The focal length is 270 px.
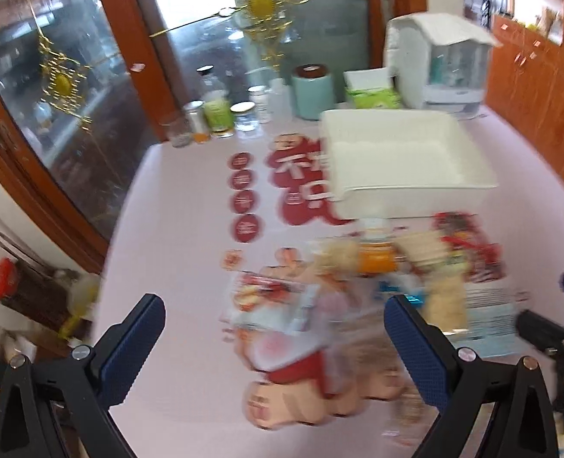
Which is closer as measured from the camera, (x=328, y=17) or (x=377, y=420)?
(x=377, y=420)

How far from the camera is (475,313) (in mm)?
275

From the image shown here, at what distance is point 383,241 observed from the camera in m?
0.359

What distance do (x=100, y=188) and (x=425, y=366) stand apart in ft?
3.597

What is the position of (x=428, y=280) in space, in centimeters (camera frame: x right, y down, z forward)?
(19.6, 6.9, 31.2)

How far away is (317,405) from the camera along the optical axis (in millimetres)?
271

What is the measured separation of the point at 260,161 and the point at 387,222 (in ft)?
0.986

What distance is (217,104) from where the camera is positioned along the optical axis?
57.4 cm

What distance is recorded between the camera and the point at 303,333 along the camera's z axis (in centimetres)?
33.4

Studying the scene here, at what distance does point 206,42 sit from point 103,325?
67.3 centimetres

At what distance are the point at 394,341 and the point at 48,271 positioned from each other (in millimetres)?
1584

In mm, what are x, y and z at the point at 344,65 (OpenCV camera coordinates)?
(182, -464, 640)

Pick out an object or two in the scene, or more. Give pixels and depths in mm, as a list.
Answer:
- red-and-white packet (269,305): 328 mm
- white bin (411,193): 365 mm

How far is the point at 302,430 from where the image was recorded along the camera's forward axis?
0.831 ft

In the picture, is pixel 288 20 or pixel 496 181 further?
pixel 288 20

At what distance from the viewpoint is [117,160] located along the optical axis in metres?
0.777

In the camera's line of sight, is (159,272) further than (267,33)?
No

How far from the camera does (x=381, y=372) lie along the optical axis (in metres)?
0.284
